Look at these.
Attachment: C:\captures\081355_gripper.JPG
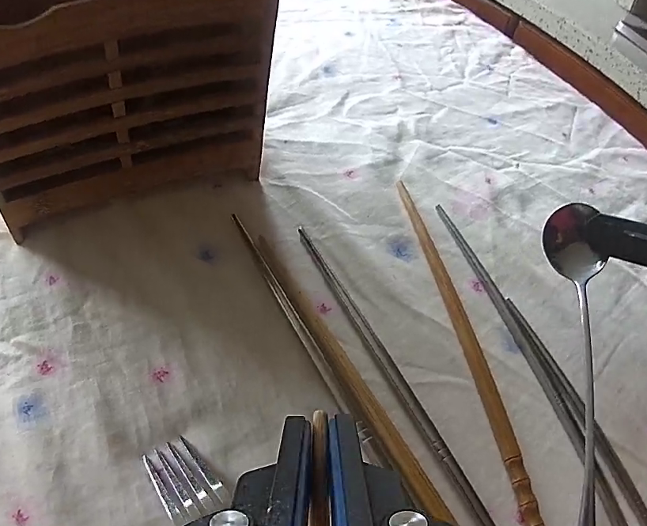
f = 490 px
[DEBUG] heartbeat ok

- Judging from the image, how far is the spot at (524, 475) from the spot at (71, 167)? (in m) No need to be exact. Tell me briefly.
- The distance is about 0.25 meters.
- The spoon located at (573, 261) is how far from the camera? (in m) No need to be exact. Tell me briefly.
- About 0.22 meters from the camera.
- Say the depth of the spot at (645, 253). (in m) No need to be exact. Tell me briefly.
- About 0.18 meters.
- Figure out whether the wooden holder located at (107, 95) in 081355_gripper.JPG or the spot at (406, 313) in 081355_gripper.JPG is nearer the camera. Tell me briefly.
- That's the wooden holder located at (107, 95) in 081355_gripper.JPG.
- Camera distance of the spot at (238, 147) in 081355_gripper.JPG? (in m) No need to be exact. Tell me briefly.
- The camera is 0.25 meters from the spot at (238, 147) in 081355_gripper.JPG.
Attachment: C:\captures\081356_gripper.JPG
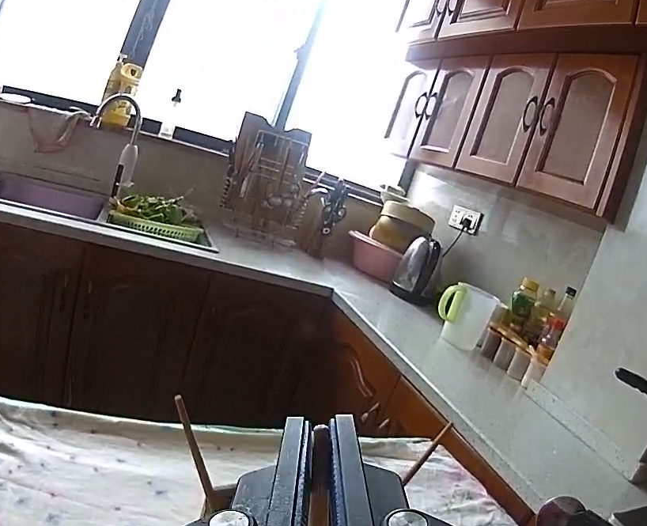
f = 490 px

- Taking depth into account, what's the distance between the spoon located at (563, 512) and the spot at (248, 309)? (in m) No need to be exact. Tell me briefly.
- Looks like 1.19 meters.
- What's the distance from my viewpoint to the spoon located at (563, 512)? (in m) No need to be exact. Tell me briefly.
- Looks like 0.25 meters.
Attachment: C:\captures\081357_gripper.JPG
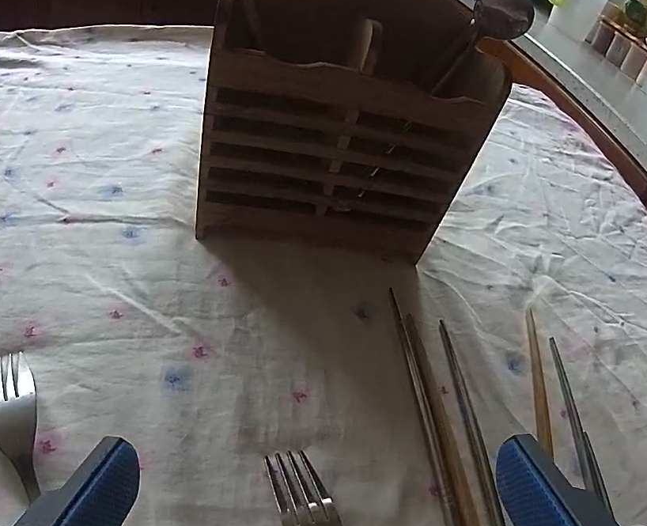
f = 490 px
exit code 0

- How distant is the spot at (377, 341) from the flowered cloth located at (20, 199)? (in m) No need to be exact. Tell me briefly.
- That's roughly 0.24 meters.
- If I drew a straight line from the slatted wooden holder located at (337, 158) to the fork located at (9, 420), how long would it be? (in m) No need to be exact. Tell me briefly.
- Around 0.20 meters.
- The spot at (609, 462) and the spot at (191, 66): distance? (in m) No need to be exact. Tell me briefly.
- approx 0.47 meters
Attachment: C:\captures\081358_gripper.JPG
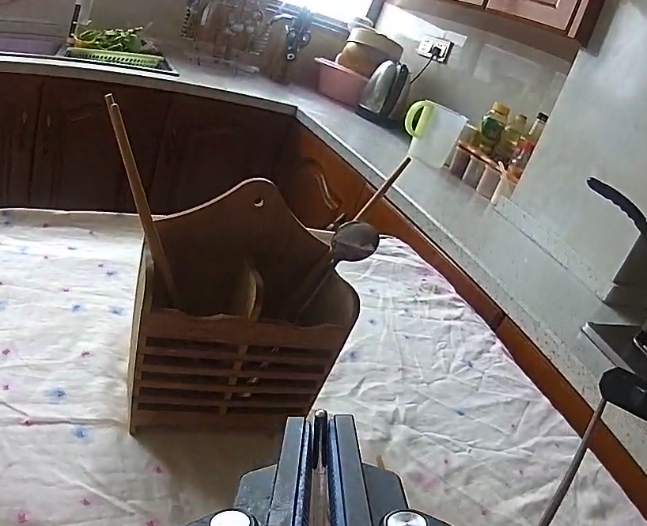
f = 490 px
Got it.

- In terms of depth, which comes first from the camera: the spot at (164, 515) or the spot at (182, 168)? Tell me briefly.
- The spot at (164, 515), by the look of it.
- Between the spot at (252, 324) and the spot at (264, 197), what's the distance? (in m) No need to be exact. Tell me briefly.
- ~0.09 meters
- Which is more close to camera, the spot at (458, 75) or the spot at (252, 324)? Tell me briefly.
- The spot at (252, 324), it seems.
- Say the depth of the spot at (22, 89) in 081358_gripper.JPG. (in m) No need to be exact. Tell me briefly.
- I'd estimate 1.03 meters.
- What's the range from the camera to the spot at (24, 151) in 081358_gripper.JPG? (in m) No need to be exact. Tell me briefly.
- 1.12 meters or so.
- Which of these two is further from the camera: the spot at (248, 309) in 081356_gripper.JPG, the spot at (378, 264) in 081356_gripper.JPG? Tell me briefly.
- The spot at (378, 264) in 081356_gripper.JPG sits farther back.
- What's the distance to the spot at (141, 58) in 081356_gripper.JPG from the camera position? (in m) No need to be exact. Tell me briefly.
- Its depth is about 1.73 meters.
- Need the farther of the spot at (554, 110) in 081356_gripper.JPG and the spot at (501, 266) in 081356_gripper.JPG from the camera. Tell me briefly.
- The more distant is the spot at (501, 266) in 081356_gripper.JPG.
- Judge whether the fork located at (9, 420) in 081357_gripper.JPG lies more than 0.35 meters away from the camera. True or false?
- false
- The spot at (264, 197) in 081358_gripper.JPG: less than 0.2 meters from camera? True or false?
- false
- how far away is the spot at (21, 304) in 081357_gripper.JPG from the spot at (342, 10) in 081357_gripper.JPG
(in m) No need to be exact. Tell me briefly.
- About 0.23 meters, straight-line.
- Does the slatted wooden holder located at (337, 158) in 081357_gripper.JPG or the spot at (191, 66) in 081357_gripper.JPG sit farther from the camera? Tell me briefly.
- The spot at (191, 66) in 081357_gripper.JPG is the farther one.
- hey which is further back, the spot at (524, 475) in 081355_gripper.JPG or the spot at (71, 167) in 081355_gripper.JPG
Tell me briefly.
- That would be the spot at (71, 167) in 081355_gripper.JPG.
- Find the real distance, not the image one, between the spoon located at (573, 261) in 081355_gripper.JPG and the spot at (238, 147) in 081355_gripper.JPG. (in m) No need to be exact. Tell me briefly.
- 0.18 meters
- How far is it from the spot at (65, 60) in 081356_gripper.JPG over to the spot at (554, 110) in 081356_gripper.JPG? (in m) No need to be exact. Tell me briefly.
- The distance is about 1.76 meters.
